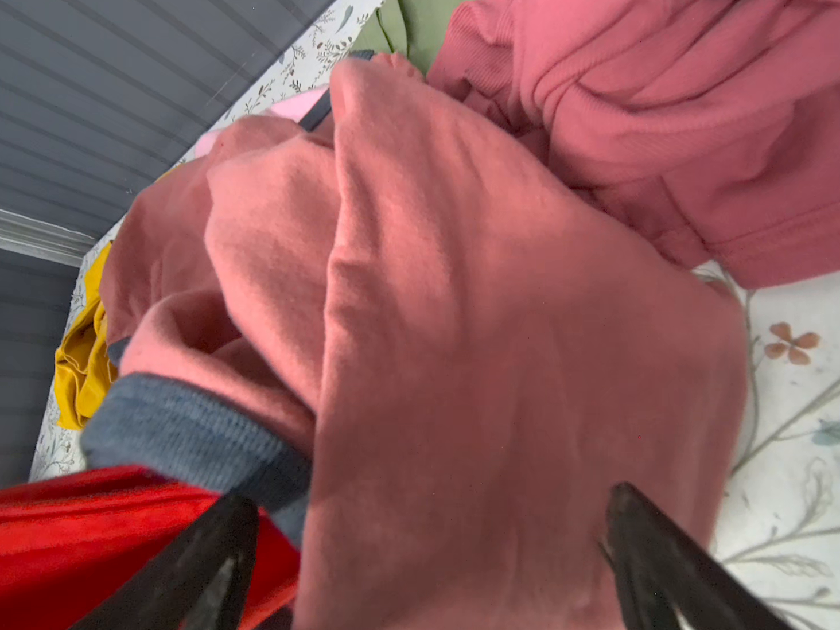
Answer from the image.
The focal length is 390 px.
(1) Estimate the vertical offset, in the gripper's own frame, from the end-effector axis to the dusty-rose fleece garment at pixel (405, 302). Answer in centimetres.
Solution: Up: 3 cm.
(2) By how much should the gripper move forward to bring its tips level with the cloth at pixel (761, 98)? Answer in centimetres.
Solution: 7 cm.
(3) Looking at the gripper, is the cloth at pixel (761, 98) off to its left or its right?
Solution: Right.
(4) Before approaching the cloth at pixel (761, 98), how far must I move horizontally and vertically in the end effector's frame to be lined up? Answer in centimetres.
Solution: Right: 10 cm, then up: 8 cm.
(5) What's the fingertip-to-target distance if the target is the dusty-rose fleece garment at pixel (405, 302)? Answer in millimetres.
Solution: 48 mm.
